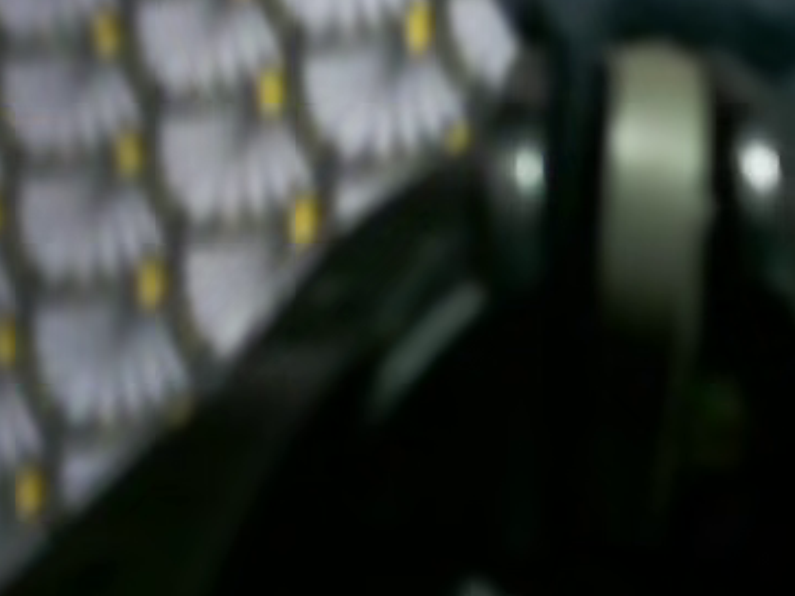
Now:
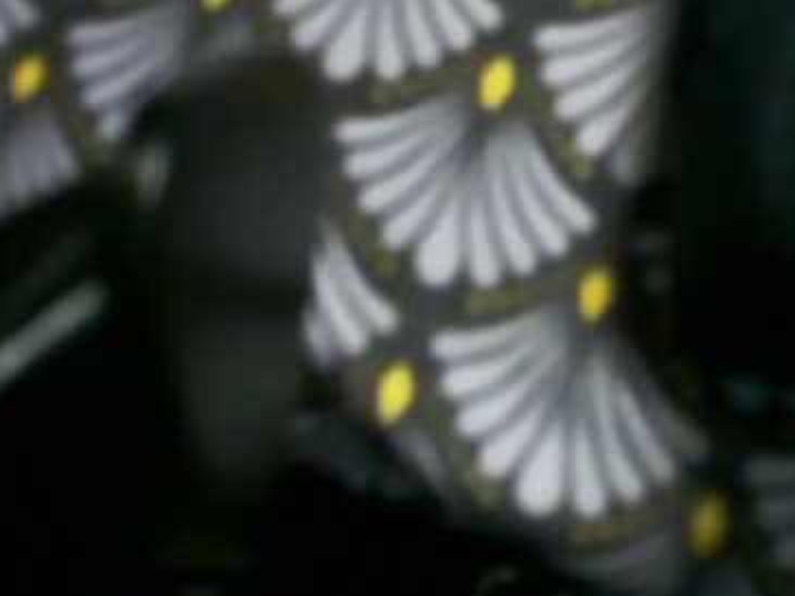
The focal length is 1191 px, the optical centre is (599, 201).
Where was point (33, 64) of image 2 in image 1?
[33, 485]
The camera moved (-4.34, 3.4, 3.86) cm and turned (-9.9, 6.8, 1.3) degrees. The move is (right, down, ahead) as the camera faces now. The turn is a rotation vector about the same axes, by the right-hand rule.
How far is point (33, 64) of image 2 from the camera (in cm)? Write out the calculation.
Same point in image 1: (33, 485)
Lens distortion: small
With the camera's turn undone = (33, 485) rotated by (9.9, -6.8, -1.3) degrees = (-128, 300)
Disparity in y = 300 − 64 = 236 px
Pixels from centre = 300 − 201 = 99 px
Depth = (focal length × move down − pixels from centre × move ahead) ÷ disparity = (1191 × 3.4 − 99 × 3.86) ÷ 236 = (4049.4 − 382.14) ÷ 236 = 3667.26 ÷ 236 = 15.5 cm
